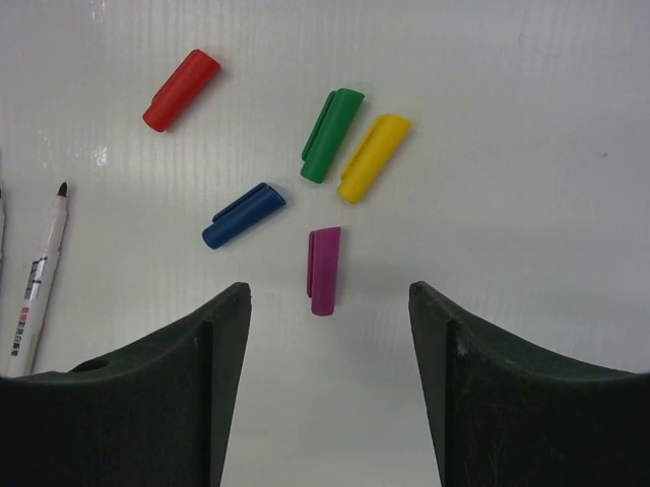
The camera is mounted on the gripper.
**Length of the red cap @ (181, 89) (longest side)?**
about 0.041m

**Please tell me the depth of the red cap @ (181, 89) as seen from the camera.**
about 0.172m

